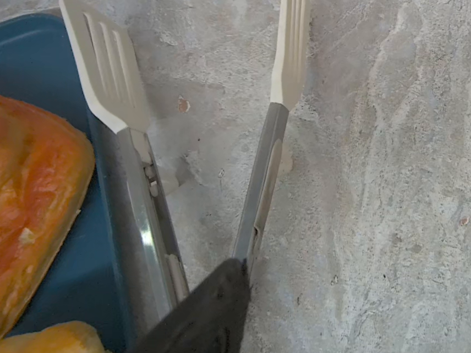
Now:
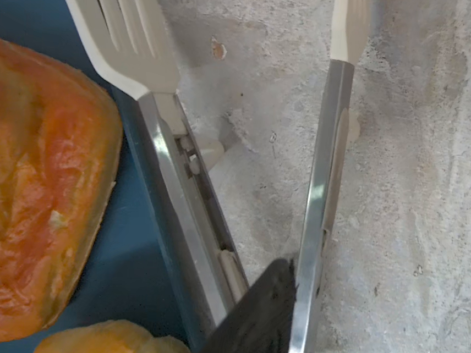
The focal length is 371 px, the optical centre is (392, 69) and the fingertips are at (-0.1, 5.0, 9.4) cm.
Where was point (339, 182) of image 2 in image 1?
[270, 195]
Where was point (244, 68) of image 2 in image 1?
[203, 119]
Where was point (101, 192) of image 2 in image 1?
[67, 217]
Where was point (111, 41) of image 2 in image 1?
[102, 88]
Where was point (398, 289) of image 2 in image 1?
[317, 297]
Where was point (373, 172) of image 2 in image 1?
[301, 199]
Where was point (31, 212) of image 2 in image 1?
[3, 231]
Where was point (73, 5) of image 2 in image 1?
[80, 60]
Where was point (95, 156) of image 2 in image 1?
[69, 183]
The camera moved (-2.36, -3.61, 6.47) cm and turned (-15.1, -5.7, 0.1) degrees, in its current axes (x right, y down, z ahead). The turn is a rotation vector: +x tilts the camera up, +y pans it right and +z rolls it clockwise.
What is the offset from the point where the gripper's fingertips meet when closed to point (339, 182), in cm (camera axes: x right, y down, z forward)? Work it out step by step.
Match in image 1: (270, 195)
Lens distortion: small
Without the rotation = (270, 195) rotated by (15.1, 5.7, -0.1) degrees = (315, 91)
Disparity in y = 91 - 182 = -91 px
Pixels from centre = 91 - 69 = 22 px
Depth = (focal length * move down - pixels from centre * move ahead) / disparity = (371 * (-3.61) - 22 * 6.47) / (-91) = (-1339.31 - 142.34) / (-91) = -1481.65 / (-91) = 16.3 cm
Right of the camera: about -2.3 cm
Down from the camera: about 4.6 cm
From the fingertips = (right, down, depth) - fingertips = (-2.3, 4.6, 16.3) - (-0.1, 5.0, 9.4) = (-2.2, -0.4, 6.9) cm
Between the fingers? no
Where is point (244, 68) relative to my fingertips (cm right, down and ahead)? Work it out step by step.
Match in image 1: (203, 119)
Lens distortion: small, but non-square pixels can throw off triangulation
Depth: about 19.9 cm
Right of the camera = (x - centre x) * depth / focal length = (244 - 392) * 19.9 / 371 = -7.9 cm
Down from the camera = (y - centre y) * depth / focal length = (68 - 69) * 19.9 / 371 = -0.1 cm
From the fingertips = (right, down, depth) - fingertips = (-7.9, -0.1, 19.9) - (-0.1, 5.0, 9.4) = (-7.8, -5.1, 10.5) cm
Between the fingers? no
